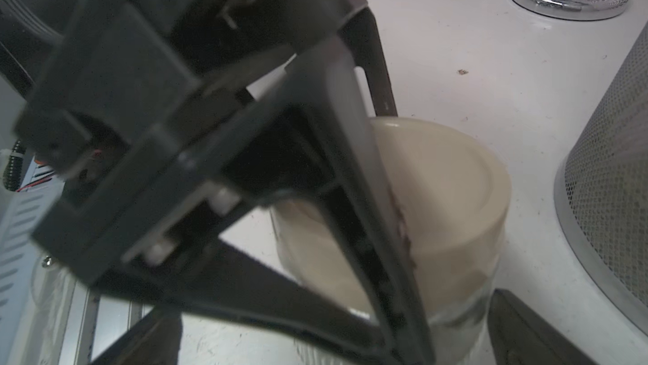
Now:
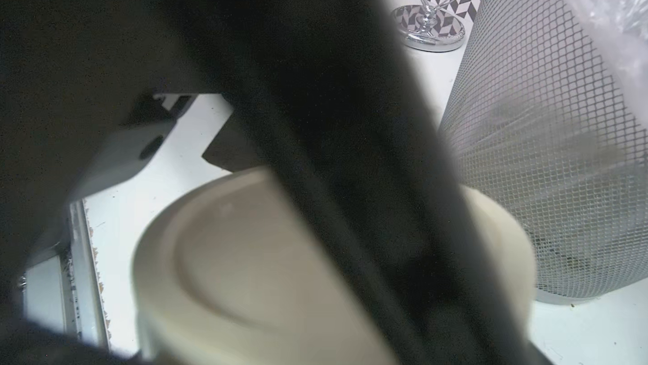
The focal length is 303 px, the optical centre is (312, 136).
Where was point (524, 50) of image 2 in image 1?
out of view
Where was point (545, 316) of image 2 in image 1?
out of view
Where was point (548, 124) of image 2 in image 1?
out of view
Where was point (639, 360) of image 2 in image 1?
out of view
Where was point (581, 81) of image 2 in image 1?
out of view
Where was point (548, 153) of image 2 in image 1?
out of view
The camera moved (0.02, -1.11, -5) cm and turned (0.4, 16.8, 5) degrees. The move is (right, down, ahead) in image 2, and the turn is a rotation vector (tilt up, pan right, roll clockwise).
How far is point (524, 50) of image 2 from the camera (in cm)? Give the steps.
In image 1: out of view, so can't triangulate
Estimated depth ~ 16.9 cm
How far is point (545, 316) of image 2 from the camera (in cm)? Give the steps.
In image 1: out of view, so can't triangulate
Estimated depth ~ 24.3 cm
